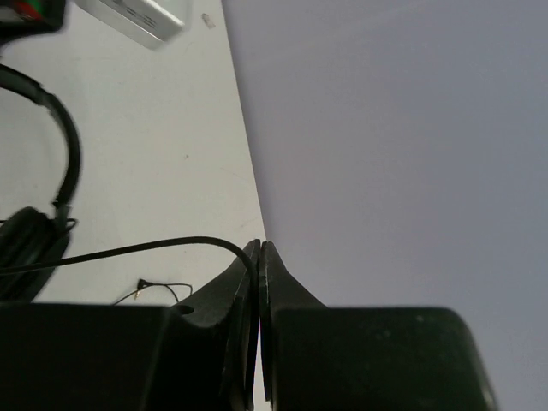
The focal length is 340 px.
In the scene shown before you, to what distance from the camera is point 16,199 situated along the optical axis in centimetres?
34.2

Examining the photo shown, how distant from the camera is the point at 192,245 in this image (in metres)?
0.53

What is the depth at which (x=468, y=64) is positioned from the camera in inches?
17.97

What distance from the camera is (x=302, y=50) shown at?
1.899 feet

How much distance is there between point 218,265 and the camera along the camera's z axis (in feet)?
1.90

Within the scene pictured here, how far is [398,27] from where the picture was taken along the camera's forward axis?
1.617 feet

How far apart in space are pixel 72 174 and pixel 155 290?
11.43 inches

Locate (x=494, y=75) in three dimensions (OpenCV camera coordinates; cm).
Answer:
(29.5, -18.1, 44.4)

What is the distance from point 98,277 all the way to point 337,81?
463mm

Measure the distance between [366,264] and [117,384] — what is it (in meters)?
0.60

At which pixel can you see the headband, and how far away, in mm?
(74, 155), 217 mm

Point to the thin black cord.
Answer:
(145, 247)

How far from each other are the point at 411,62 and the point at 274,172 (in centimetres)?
30.1

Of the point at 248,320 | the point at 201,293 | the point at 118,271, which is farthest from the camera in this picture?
the point at 118,271

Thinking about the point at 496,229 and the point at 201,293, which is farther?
the point at 496,229

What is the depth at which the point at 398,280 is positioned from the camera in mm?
573

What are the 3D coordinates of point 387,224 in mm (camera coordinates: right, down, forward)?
(191, 24, 564)

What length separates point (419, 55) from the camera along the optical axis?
486 mm

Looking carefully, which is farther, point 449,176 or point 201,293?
point 449,176
